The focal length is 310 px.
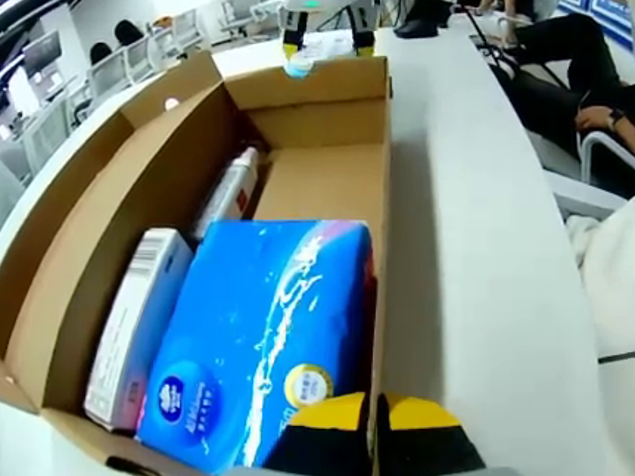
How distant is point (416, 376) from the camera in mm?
154

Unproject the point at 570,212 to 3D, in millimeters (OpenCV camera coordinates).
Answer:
(323, -40, 302)

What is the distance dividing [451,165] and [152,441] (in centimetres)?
29.4

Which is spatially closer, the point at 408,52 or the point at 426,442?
the point at 426,442

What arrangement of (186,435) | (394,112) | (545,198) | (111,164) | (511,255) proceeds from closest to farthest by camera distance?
(186,435), (511,255), (545,198), (111,164), (394,112)

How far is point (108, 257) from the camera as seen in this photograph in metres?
0.150

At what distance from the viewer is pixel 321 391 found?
0.352ft

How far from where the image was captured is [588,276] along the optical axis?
180mm

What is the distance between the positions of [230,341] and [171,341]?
36 mm

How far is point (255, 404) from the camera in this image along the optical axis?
10.7 centimetres

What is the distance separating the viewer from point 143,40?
239.4 centimetres

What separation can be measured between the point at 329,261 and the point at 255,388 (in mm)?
66

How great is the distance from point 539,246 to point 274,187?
0.223 metres

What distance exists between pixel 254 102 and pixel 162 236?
0.163m

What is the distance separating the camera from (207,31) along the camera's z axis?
2964 mm

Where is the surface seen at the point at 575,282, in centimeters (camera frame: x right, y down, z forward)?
(17.9, 2.8, 16.1)

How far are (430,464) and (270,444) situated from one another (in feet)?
0.210

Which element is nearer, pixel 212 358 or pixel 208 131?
pixel 212 358

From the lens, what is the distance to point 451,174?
24.9 cm

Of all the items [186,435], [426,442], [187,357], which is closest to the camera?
[426,442]

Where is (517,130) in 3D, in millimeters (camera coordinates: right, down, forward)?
(217, -126, 278)

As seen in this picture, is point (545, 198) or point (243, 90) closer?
point (545, 198)

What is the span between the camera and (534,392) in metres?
0.127
